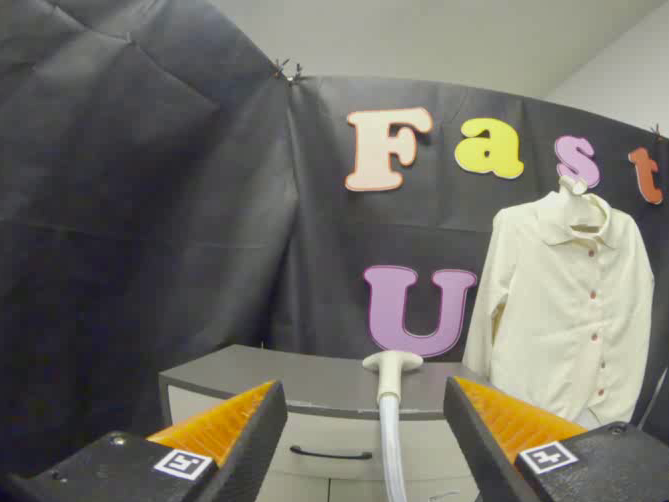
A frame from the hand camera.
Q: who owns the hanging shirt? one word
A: Unknown
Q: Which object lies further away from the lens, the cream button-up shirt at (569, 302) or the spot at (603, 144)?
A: spot at (603, 144)
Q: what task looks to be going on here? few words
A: Unclear, possibly garment steaming
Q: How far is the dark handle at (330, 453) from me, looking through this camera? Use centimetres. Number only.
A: 34.4
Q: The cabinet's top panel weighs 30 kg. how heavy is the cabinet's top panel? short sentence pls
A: The cabinet's top panel weighs 30 kg.
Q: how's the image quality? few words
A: Bright but slightly soft and grainy
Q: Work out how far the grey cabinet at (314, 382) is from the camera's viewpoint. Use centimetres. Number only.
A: 46.7
